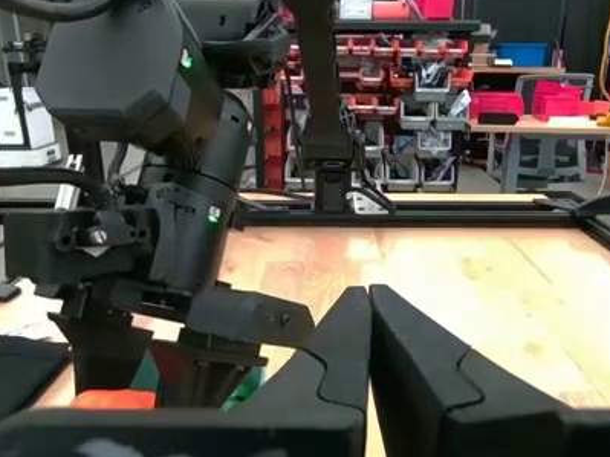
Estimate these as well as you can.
* **camera-nearest of the point at (146,395) and the point at (575,155):** the point at (146,395)
* **3D distance between the point at (575,155) and the point at (522,90):** 75 centimetres
* **estimated 3D distance, the point at (427,124) to the point at (227,214):** 205 centimetres
* **the point at (19,220) camera range:** 22 centimetres
